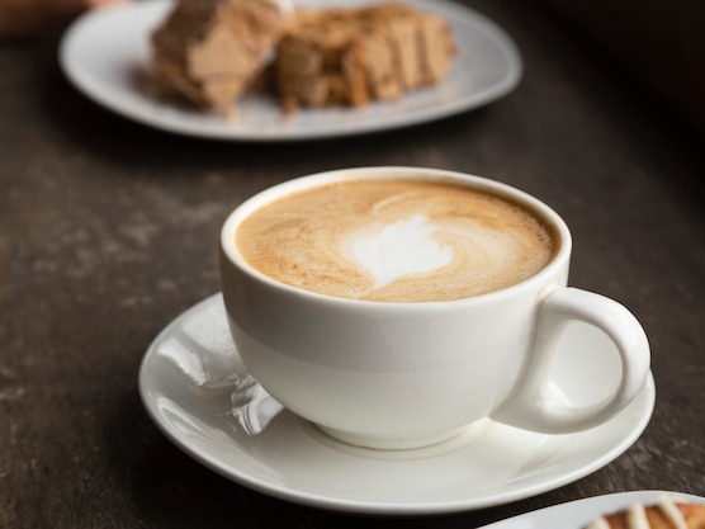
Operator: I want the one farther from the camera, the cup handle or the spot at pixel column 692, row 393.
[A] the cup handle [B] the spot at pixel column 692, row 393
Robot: [B] the spot at pixel column 692, row 393
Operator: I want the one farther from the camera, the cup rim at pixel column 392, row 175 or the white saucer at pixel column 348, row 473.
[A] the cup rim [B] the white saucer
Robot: [A] the cup rim
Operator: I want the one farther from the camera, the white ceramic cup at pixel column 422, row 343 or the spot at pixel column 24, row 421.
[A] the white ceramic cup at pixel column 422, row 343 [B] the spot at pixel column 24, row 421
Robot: [B] the spot at pixel column 24, row 421
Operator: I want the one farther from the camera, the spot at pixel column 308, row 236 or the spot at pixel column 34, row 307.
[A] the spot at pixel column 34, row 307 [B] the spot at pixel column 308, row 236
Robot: [A] the spot at pixel column 34, row 307
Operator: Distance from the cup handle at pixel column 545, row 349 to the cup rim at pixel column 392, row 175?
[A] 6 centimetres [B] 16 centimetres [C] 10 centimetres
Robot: [C] 10 centimetres
